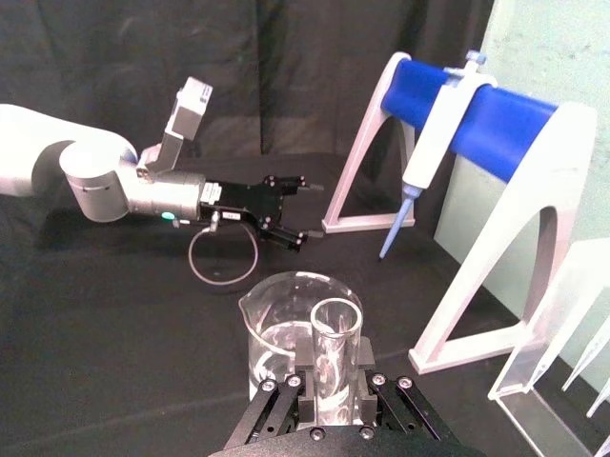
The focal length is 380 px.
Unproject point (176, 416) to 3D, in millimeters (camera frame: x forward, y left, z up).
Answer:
(336, 115, -169)

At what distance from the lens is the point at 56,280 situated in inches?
18.55

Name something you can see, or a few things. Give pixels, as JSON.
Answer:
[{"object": "beaker", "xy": [291, 328]}]

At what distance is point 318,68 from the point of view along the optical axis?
81.4cm

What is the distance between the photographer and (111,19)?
67.1 cm

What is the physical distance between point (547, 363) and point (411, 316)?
163 mm

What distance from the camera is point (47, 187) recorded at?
1.409ft

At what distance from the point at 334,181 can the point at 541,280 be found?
47.7 centimetres

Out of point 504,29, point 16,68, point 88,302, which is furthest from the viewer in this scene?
point 504,29

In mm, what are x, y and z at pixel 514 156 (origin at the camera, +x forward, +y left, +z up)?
(320, -180, 62)

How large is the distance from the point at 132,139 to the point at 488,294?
28.96 inches

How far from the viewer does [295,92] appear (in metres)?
0.84

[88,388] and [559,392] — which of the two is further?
[559,392]

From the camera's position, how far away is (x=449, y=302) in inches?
14.37

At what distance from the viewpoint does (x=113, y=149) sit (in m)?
0.43

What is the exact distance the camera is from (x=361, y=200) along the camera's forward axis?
72.8 centimetres

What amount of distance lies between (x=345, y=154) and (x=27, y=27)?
672mm

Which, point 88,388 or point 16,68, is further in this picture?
point 16,68
